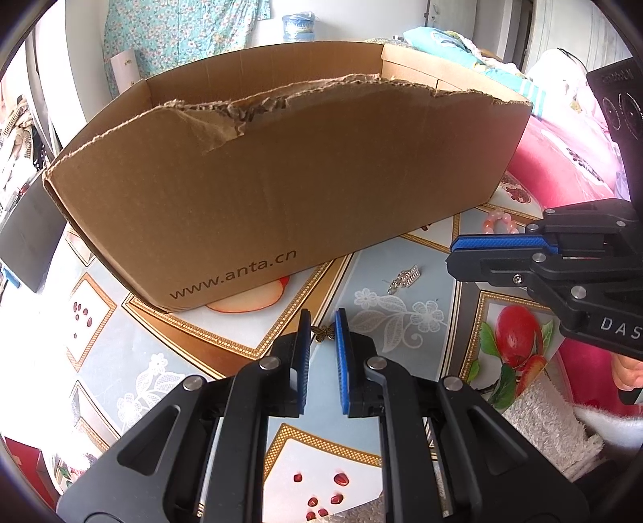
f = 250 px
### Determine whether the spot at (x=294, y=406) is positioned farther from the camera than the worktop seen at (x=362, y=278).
no

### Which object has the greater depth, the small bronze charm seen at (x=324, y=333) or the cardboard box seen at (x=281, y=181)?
the small bronze charm

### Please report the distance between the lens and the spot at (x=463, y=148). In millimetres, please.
around 123 mm

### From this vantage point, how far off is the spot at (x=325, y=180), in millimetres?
around 103 mm

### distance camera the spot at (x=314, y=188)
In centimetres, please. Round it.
around 11 cm

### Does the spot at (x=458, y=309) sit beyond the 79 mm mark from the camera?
yes

